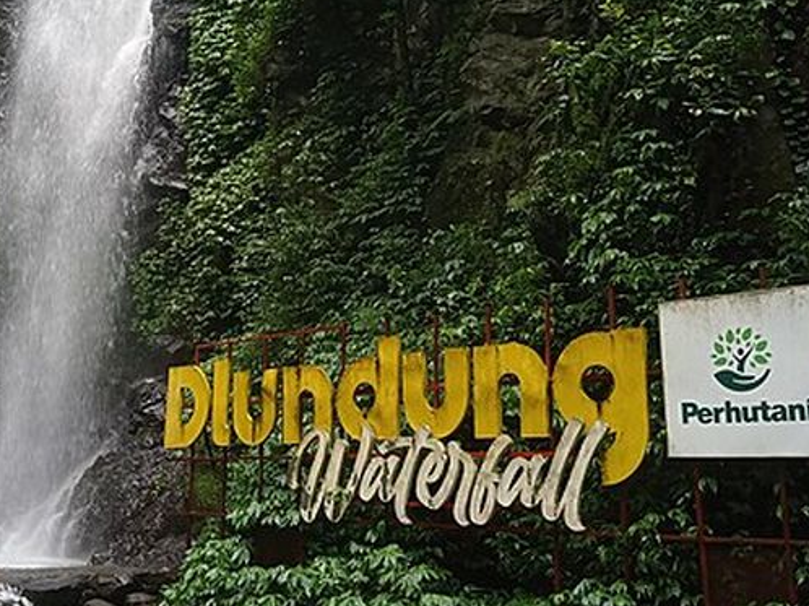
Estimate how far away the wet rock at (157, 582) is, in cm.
925.0
